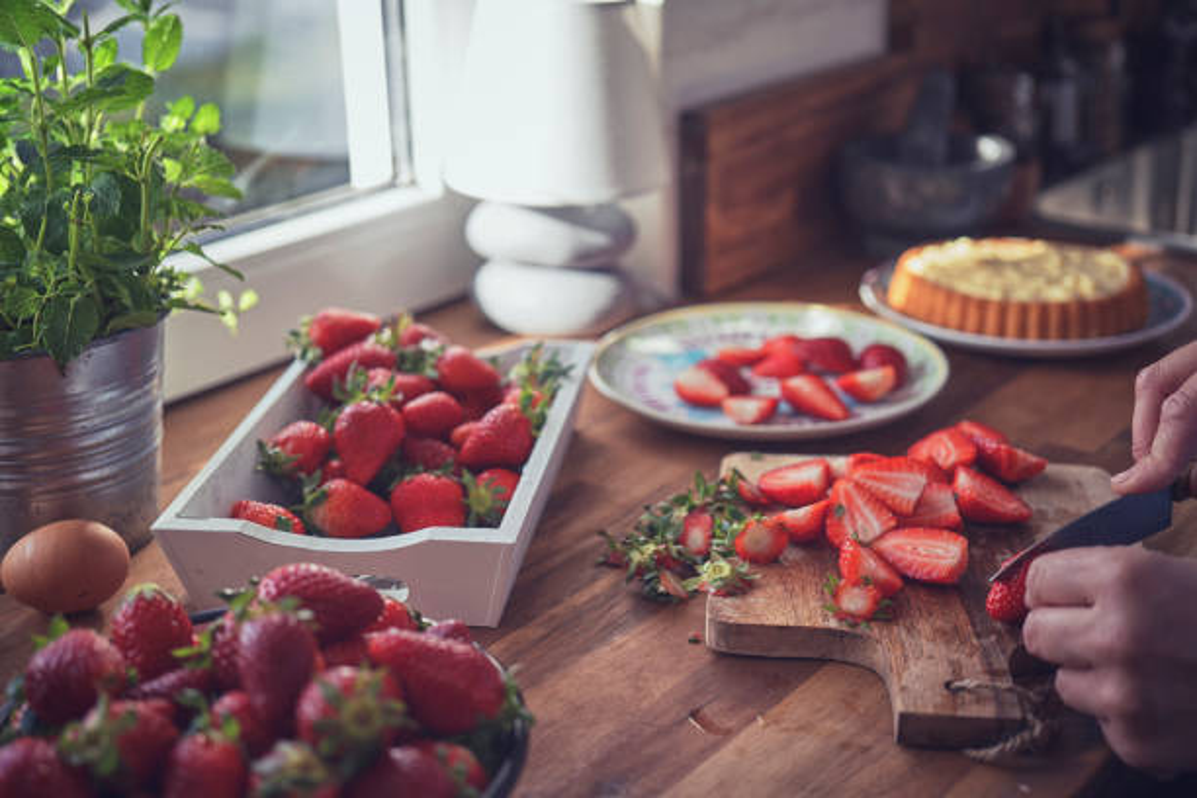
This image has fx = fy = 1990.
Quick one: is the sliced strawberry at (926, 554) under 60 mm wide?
Yes.
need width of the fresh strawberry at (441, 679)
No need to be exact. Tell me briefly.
About 35 mm.
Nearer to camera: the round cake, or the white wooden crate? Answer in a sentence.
The white wooden crate is the nearer one.
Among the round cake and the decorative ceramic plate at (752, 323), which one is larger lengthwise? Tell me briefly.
Going with the decorative ceramic plate.
